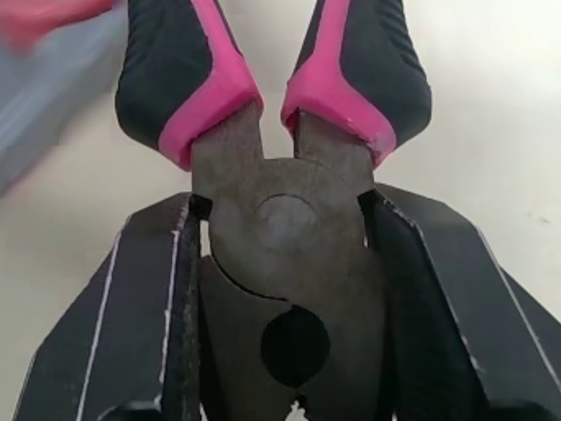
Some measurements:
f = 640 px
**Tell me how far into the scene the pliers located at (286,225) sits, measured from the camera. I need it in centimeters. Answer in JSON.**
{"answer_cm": 8.5}

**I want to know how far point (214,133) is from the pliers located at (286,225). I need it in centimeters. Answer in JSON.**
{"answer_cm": 2.0}

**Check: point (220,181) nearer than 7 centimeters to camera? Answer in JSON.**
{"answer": false}

